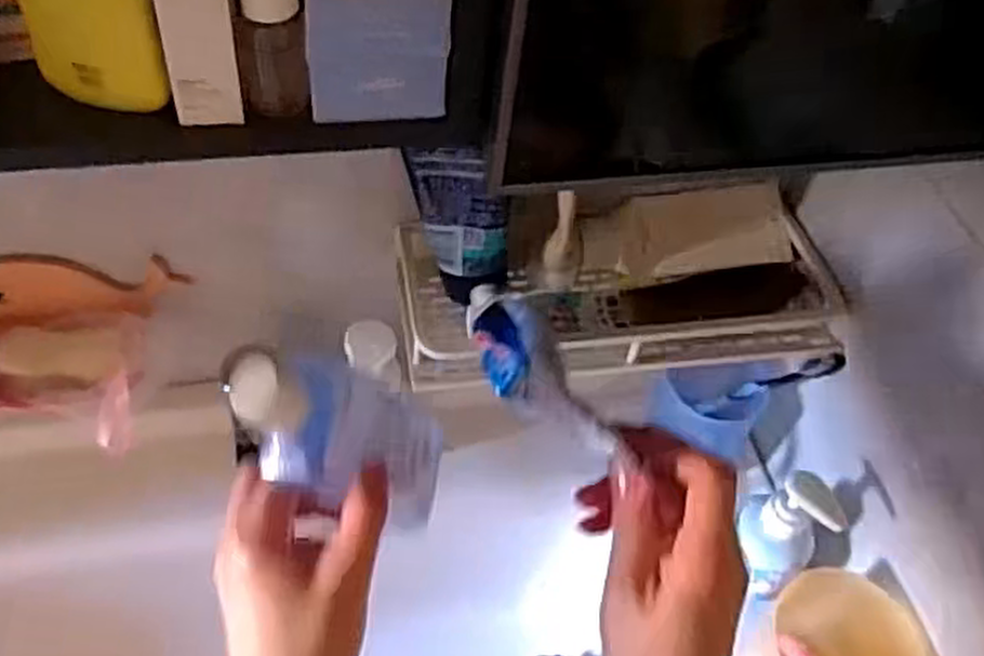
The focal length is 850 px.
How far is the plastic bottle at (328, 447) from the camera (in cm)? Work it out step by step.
Edges: (238, 427), (438, 427)
Actual size ≈ 10.0 cm
Size in pixels = 438 − 238 = 200 px
Depth = focal length × actual size ÷ size in pixels = 850 × 10.0 ÷ 200 = 42.5 cm
